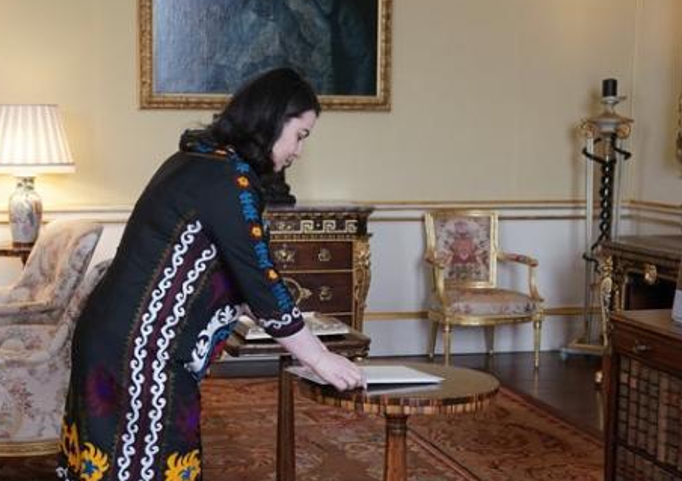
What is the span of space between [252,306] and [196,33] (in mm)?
4922

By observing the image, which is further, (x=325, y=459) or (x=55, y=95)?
(x=55, y=95)

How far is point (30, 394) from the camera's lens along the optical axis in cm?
481

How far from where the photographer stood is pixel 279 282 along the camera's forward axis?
3.10 m

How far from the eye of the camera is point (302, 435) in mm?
5973

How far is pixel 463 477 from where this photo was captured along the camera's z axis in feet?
17.6

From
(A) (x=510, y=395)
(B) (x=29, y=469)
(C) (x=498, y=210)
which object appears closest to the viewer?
(B) (x=29, y=469)

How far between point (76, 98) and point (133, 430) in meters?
4.80

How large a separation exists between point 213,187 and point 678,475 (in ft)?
6.01

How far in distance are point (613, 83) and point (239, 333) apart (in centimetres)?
424

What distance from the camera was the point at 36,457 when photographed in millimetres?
5476

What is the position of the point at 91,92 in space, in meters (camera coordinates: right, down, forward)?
(-1.55, -0.92, 7.61)

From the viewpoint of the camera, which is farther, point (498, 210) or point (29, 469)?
point (498, 210)

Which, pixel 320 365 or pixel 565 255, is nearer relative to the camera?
pixel 320 365

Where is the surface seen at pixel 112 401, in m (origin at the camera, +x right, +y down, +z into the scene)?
(-0.59, 0.41, 3.13)

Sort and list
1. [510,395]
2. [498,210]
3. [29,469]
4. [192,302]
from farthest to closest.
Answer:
1. [498,210]
2. [510,395]
3. [29,469]
4. [192,302]

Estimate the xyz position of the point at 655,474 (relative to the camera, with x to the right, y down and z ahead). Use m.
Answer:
(1.02, 0.76, 4.05)

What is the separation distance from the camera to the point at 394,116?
8.21m

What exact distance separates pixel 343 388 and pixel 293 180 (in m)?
4.96

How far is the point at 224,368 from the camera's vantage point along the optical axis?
7.70m

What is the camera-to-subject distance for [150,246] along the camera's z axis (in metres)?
3.12

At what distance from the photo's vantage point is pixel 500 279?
8.59 metres

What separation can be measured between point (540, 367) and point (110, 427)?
5.19 m
